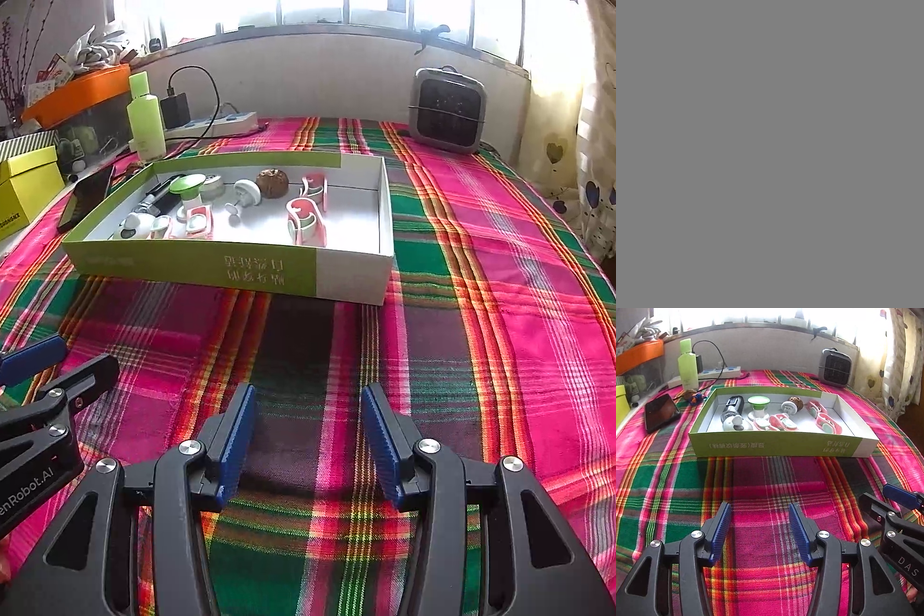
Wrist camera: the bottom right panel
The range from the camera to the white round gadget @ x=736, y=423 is 17 centimetres.
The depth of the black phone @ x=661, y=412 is 22 centimetres.
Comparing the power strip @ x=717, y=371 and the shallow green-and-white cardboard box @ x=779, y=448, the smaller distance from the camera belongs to the shallow green-and-white cardboard box.
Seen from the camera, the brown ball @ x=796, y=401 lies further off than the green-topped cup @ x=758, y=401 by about 3 centimetres.
